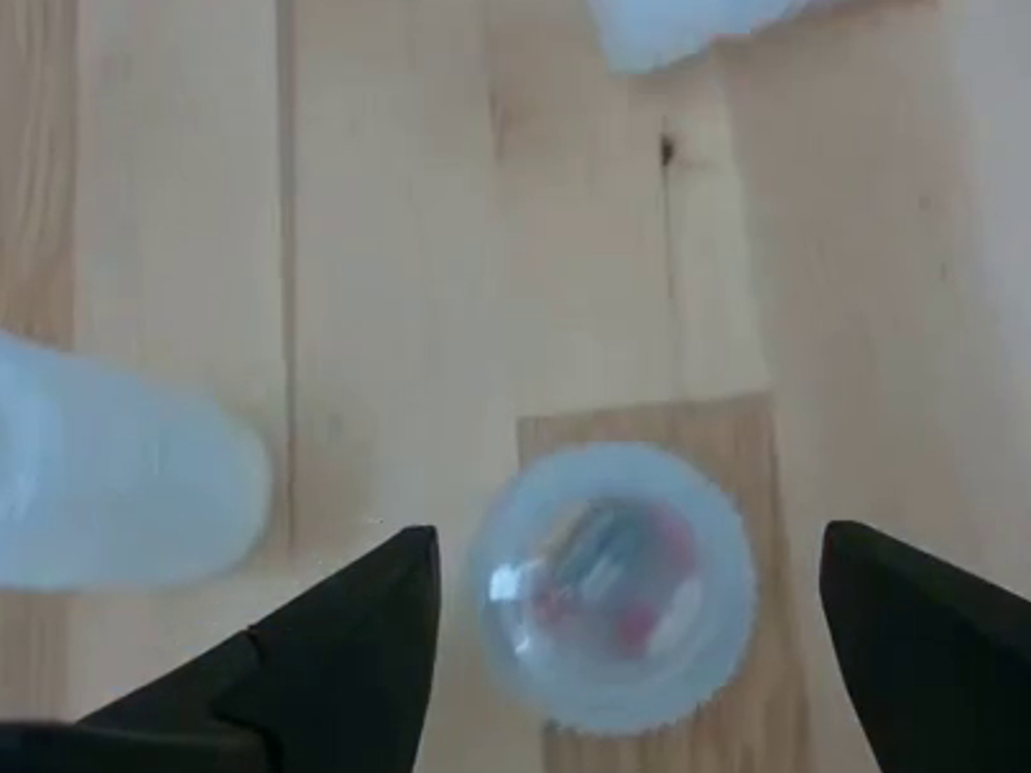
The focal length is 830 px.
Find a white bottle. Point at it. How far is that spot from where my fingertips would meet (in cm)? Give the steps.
Where the fingertips would meet: pixel (631, 564), depth ≈ 11.0 cm
White bottle: pixel (26, 473), depth ≈ 9.6 cm
Ahead = object depth - fingertip depth = 9.6 - 11.0 = -1.4 cm
Right of the fingertips ≈ -7.2 cm
Down from the fingertips ≈ -1.3 cm
Total distance = √(ahead² + right² + down²) = √((-1.4)² + (-7.2)² + (-1.3)²) = 7.4 cm
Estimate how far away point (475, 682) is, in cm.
14.6
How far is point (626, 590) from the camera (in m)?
0.142
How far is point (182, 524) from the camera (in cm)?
12.7
